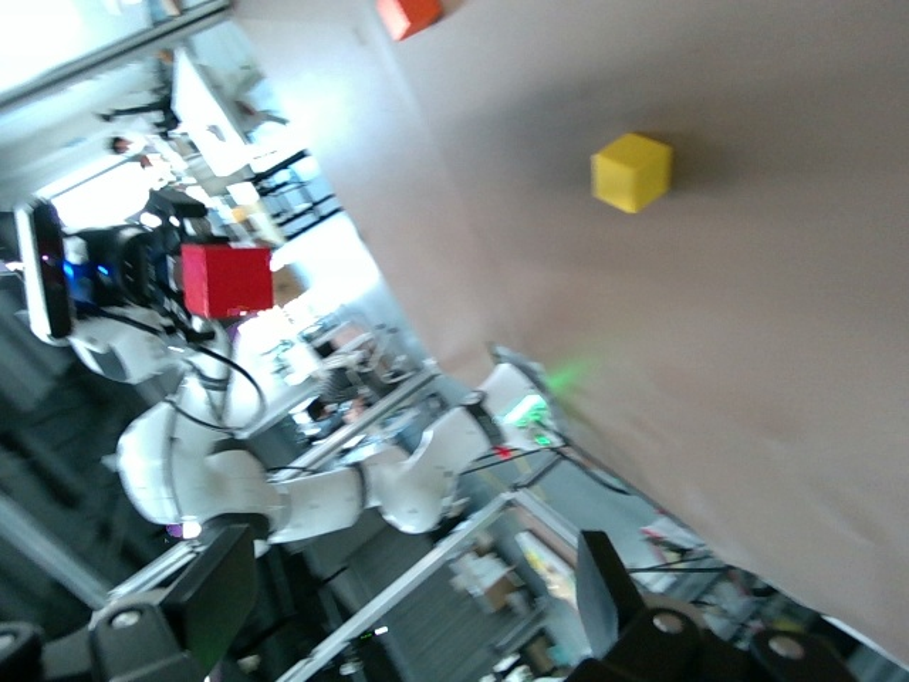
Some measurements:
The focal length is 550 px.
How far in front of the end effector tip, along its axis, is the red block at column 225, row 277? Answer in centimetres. Along the tool axis, the red block at column 225, row 277 sits beyond the tool tip by 14.1 cm.
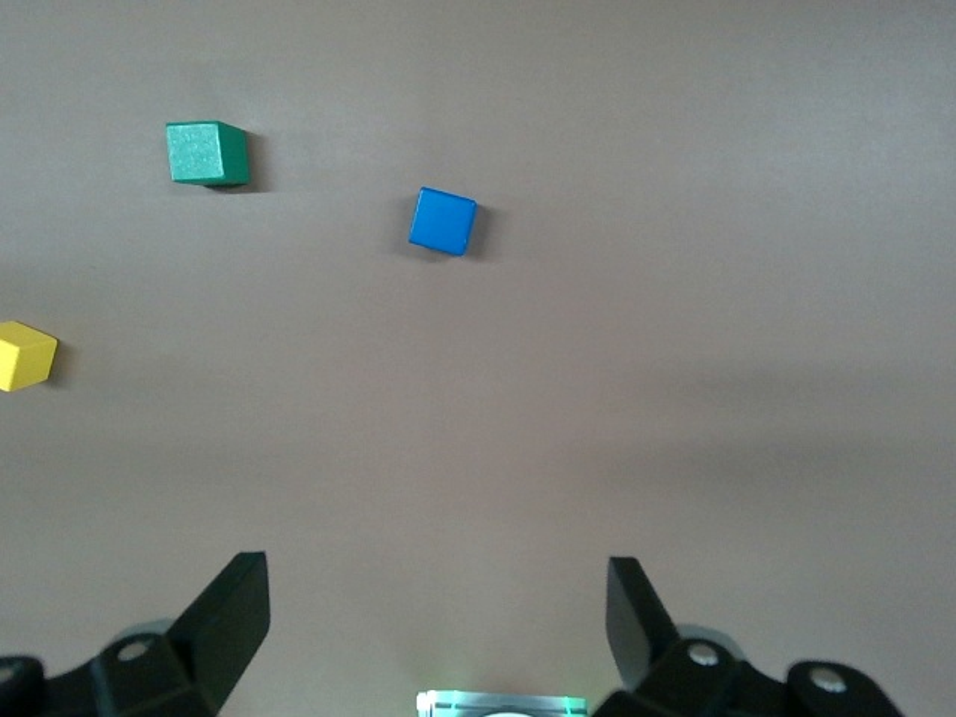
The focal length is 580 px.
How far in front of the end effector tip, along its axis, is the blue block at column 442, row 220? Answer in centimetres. Along the tool axis, the blue block at column 442, row 220 sits beyond the tool tip by 34.0 cm.
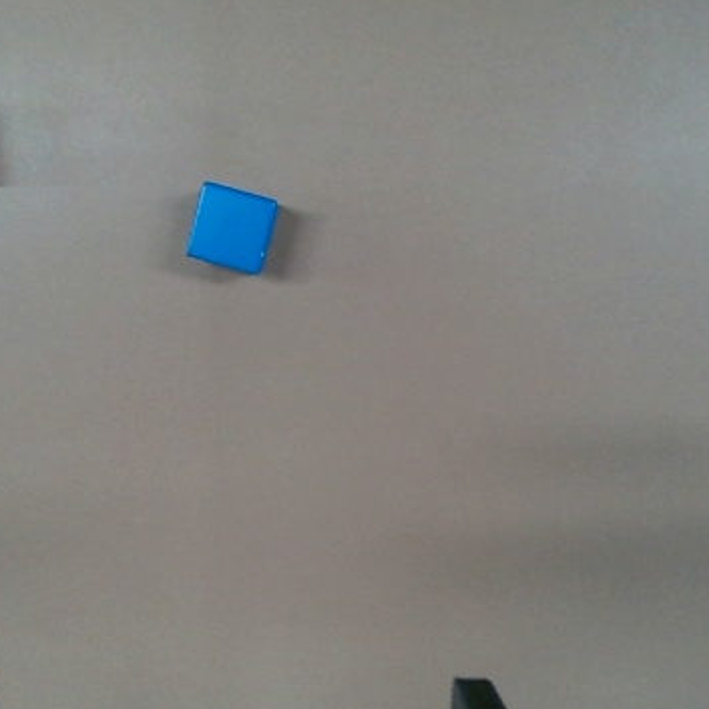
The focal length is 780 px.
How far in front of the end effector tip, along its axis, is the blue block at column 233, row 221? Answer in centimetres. Along the tool axis, the blue block at column 233, row 221 sits beyond the tool tip by 34.0 cm.
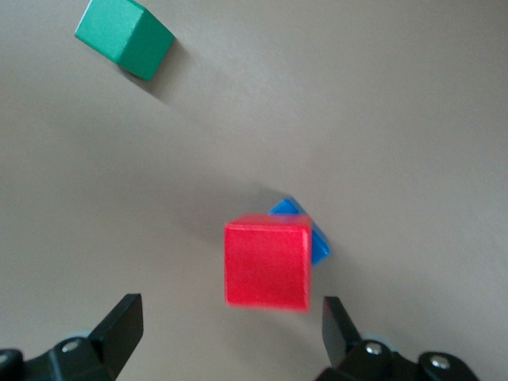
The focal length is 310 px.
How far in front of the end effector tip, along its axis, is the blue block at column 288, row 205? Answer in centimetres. Along the tool axis, the blue block at column 288, row 205 sits beyond the tool tip by 9.2 cm.
